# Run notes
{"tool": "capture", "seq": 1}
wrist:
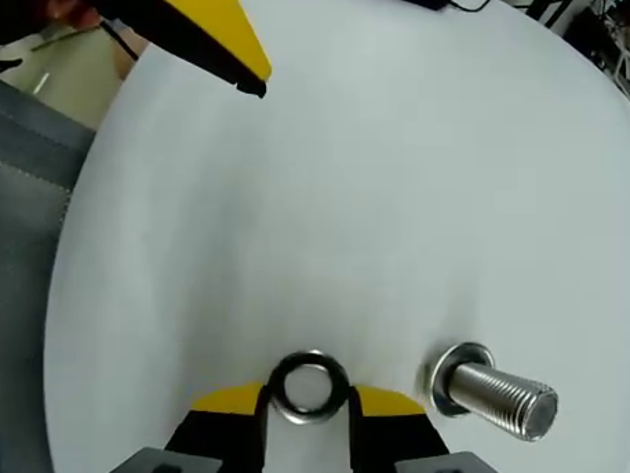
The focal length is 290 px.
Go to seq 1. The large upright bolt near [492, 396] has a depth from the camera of 2.9 inches.
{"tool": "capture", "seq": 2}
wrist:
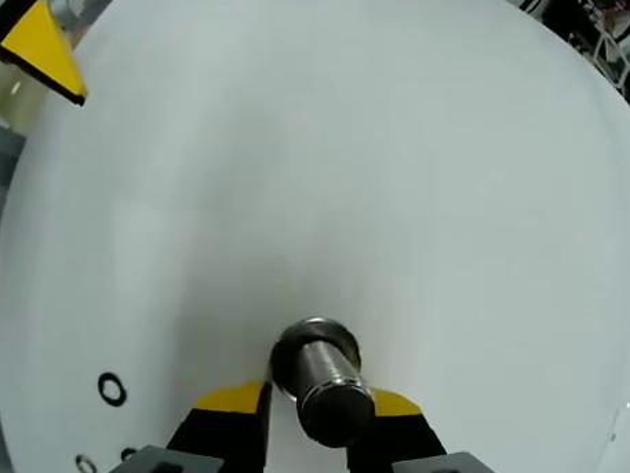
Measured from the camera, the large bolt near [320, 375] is 2.7 inches away.
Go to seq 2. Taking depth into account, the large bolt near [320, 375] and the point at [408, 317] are 2.9 inches apart.
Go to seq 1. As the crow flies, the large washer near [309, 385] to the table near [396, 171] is 4.3 inches.
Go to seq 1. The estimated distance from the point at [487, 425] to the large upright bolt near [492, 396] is 2.8 inches.
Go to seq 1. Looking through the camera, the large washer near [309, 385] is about 4.6 inches away.
